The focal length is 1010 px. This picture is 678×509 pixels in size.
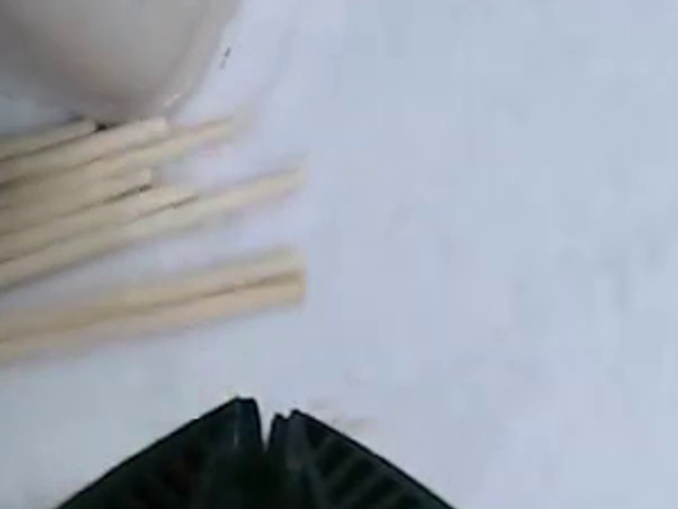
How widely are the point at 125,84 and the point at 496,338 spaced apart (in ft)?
0.32

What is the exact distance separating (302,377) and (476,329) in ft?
0.13

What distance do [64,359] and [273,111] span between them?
0.246 feet

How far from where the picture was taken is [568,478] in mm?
224

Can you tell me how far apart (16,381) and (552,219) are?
12.8 cm

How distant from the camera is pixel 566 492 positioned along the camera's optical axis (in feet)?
0.73

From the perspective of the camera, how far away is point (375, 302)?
231 millimetres

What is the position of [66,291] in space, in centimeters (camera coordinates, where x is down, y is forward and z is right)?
(0.9, 23.4, -6.3)

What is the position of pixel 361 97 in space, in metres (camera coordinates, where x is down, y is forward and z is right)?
(-0.036, 0.237, 0.005)

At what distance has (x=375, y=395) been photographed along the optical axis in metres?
0.23

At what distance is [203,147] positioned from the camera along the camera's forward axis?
0.24m

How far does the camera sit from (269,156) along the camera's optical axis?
23.7cm

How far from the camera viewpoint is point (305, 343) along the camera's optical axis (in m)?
0.23

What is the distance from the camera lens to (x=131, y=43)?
19.3 centimetres

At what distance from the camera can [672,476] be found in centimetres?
22.3

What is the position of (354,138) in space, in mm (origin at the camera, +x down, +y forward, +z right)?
(-27, 236, 4)

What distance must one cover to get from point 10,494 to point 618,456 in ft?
0.45

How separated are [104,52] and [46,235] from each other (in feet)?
0.21
